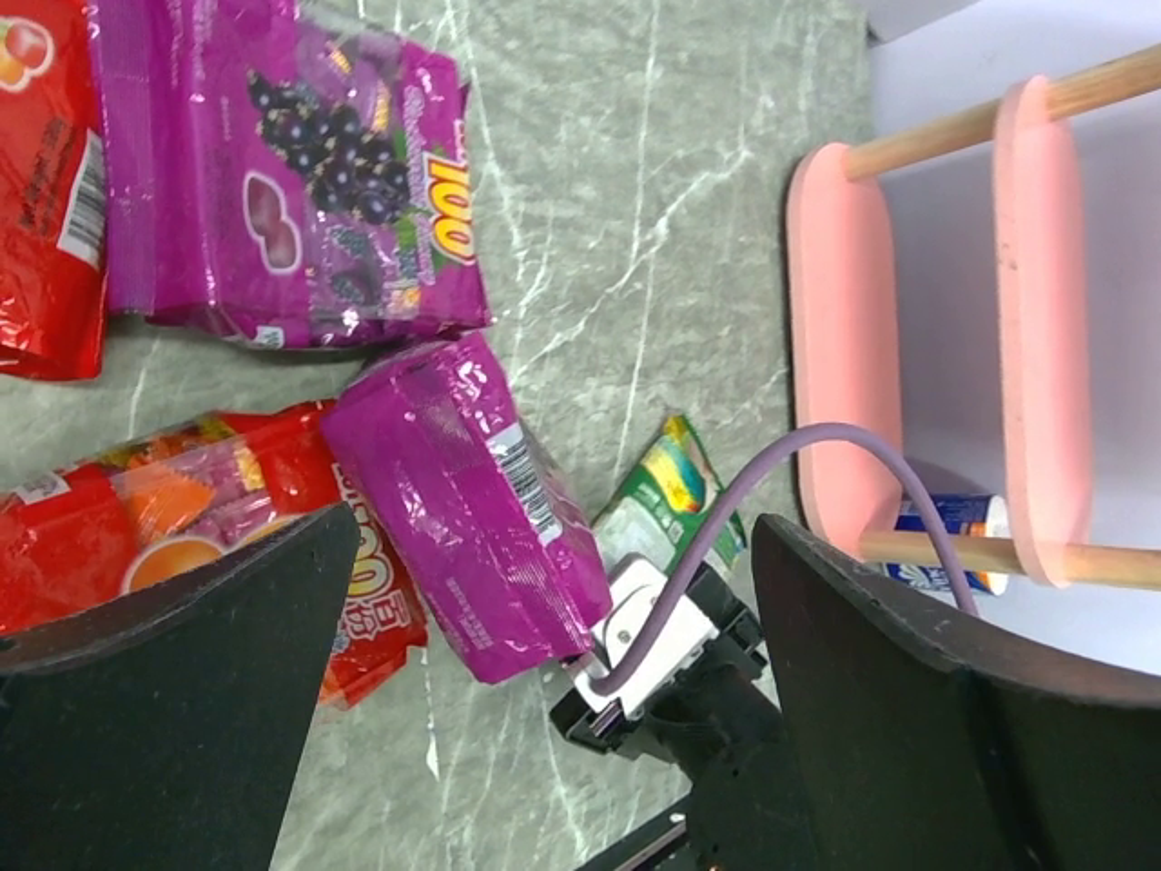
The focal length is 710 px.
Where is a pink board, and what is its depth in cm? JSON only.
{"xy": [1038, 173], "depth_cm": 52.4}
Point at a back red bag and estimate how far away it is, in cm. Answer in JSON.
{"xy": [49, 144], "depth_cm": 24.0}
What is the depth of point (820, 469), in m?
0.625
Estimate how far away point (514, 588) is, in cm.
27.2
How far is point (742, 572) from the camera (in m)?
0.591
